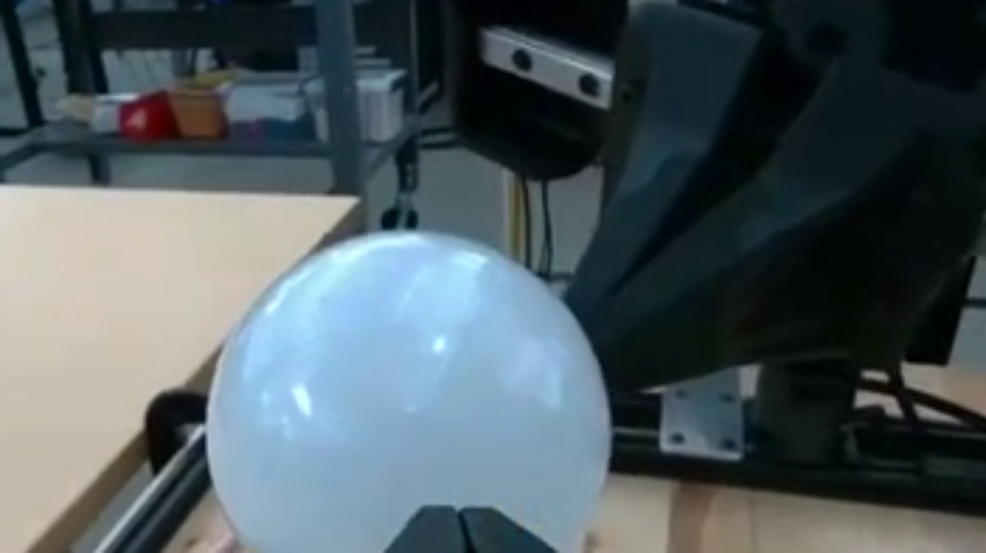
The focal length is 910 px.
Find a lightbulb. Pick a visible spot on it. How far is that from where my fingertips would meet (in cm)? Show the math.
Where the fingertips would meet: pixel (460, 546), depth: about 11.0 cm
Lightbulb: pixel (408, 388), depth: about 12.1 cm
Ahead = object depth - fingertip depth = 12.1 - 11.0 = 1.1 cm
Right of the fingertips: about -0.6 cm
Down from the fingertips: about -1.9 cm
Distance = sqrt(ahead^2 + right^2 + down^2) = sqrt(1.1^2 + (-0.6)^2 + (-1.9)^2) = 2.3 cm
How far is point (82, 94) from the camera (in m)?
3.017
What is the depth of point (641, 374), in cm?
16.1
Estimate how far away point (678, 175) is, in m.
0.169
